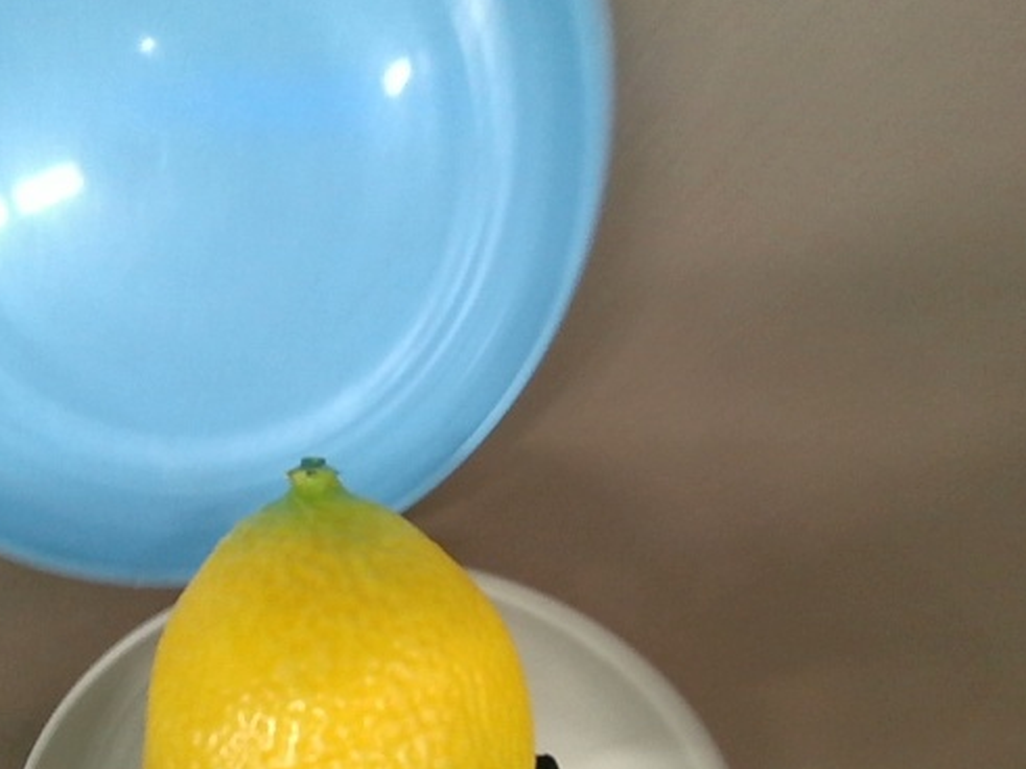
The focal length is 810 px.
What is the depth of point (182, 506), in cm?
20.4
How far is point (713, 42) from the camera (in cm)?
16.9
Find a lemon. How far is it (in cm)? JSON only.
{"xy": [339, 759], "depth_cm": 11.0}
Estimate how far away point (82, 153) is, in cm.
18.8
